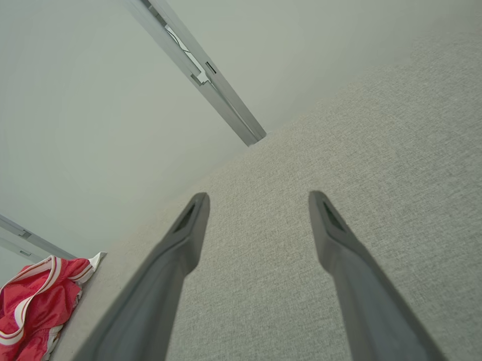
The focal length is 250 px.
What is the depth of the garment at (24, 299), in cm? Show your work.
Actual span ≈ 12.9 cm
Edges: (1, 287), (66, 321)
Span in pixels = sqrt((66 - 1)^2 + (321 - 287)^2) = 73 px
Distance = focal length * actual span / span in pixels = 250 * 12.9 / 73 = 44.2 cm
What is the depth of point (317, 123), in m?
0.356
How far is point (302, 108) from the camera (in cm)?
71.0
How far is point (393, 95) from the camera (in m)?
0.289
